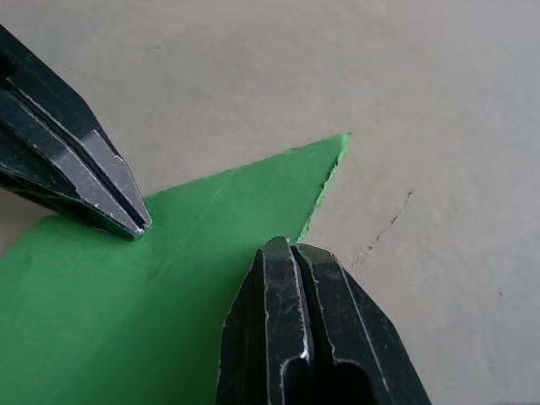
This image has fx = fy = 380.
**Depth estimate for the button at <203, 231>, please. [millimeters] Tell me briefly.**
I don't see a button.

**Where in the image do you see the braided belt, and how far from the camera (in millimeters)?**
I don't see any braided belt in this image.

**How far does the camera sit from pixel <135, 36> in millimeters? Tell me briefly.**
Close to 172 millimeters.

